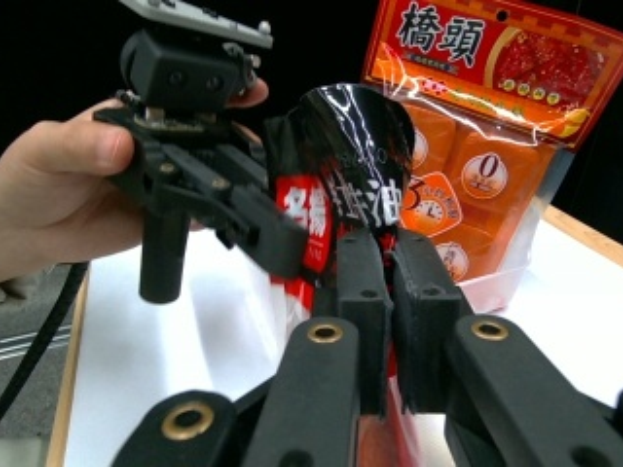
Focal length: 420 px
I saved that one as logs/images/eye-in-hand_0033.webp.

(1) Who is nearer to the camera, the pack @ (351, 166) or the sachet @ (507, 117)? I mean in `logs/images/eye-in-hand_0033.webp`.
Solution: the pack
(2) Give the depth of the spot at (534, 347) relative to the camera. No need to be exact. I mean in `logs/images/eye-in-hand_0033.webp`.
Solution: 63 millimeters
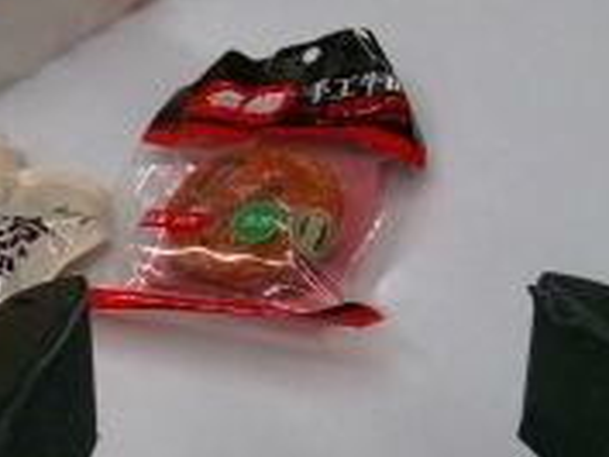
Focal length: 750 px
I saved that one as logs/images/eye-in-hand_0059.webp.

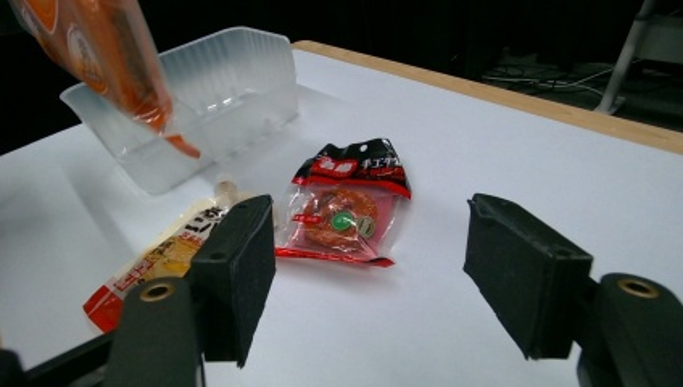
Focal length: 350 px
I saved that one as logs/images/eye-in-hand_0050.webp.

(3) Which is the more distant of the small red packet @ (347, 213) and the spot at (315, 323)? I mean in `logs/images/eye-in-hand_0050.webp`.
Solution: the small red packet @ (347, 213)
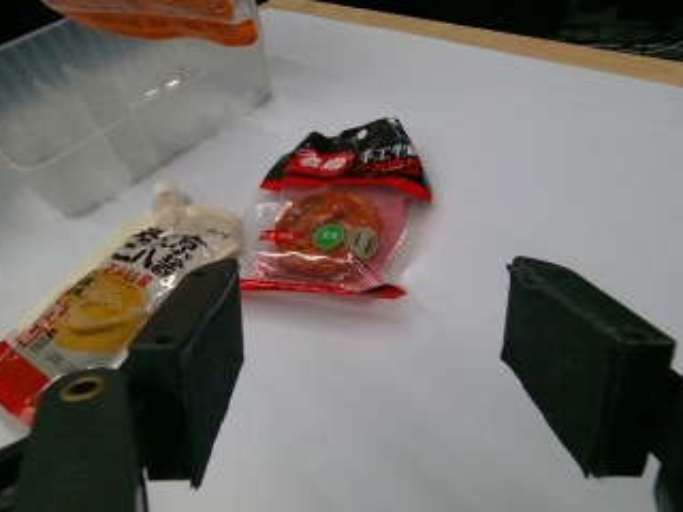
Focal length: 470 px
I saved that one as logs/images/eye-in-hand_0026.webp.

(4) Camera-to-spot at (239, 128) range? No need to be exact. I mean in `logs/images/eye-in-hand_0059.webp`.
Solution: 295 millimeters
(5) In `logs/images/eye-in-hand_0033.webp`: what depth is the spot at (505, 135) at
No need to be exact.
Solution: 322 millimeters
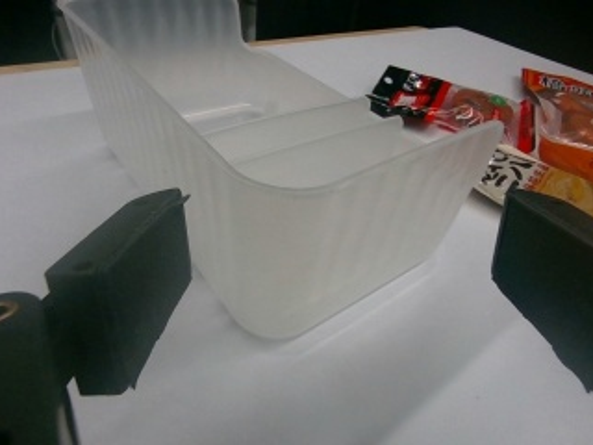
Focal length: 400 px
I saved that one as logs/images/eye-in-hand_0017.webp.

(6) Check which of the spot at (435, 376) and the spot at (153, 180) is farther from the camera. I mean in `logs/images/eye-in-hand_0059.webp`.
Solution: the spot at (153, 180)
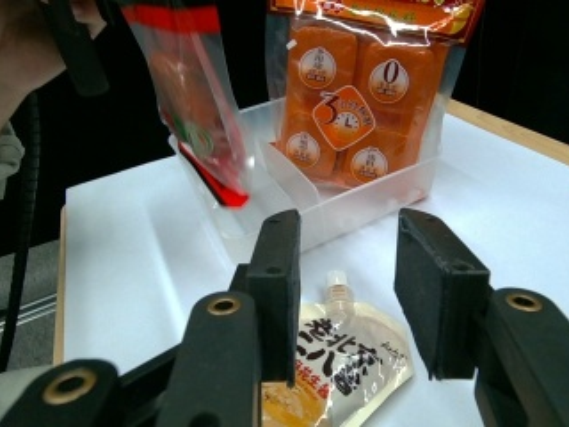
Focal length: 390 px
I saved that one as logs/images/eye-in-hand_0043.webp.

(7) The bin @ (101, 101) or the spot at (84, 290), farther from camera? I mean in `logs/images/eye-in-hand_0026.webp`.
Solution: the bin @ (101, 101)
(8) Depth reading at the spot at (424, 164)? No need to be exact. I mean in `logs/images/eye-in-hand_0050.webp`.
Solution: 350 millimeters
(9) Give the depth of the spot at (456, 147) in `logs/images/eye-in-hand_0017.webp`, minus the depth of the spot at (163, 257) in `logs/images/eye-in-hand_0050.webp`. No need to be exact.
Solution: -132 millimeters
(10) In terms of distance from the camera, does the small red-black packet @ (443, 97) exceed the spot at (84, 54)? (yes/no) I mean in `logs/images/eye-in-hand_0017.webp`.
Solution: yes
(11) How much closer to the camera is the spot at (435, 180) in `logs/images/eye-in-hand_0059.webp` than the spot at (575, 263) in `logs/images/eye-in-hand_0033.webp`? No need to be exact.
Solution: 140 millimeters
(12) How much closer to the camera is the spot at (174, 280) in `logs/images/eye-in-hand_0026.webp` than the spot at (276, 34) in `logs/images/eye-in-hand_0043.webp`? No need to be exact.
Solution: 106 millimeters
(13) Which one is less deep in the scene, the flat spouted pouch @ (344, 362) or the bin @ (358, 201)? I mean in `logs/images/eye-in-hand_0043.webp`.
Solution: the flat spouted pouch
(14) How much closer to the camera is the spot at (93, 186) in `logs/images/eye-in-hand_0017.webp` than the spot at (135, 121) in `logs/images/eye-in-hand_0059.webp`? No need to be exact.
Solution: 78 millimeters
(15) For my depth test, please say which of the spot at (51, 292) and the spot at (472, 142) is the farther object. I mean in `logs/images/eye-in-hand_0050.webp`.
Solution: the spot at (472, 142)
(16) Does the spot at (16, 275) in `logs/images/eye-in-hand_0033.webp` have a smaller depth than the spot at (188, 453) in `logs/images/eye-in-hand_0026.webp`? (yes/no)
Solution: no
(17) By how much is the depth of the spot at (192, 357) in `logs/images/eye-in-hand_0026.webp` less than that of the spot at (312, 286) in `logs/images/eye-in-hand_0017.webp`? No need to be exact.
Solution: 85 millimeters
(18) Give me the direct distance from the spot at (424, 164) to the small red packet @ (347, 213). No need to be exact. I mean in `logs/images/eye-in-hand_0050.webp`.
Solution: 113 millimeters
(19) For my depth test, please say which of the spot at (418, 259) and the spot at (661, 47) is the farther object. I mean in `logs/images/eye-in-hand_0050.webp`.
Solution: the spot at (661, 47)
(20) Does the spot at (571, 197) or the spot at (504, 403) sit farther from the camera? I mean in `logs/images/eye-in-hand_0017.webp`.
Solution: the spot at (571, 197)
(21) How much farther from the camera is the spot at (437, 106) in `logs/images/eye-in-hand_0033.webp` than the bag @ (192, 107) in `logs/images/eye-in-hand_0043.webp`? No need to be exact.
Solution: 153 millimeters
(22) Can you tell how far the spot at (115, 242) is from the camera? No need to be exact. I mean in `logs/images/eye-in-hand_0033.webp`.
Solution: 271 millimeters
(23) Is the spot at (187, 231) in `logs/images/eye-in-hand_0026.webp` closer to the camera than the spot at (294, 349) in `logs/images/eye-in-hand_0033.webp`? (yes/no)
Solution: no
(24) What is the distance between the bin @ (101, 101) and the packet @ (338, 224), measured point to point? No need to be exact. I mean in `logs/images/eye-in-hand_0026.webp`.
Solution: 249 millimeters
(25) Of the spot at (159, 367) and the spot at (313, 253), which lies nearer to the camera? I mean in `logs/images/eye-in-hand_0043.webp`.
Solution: the spot at (159, 367)
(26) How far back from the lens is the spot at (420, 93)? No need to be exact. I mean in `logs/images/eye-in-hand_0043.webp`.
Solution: 339 millimeters
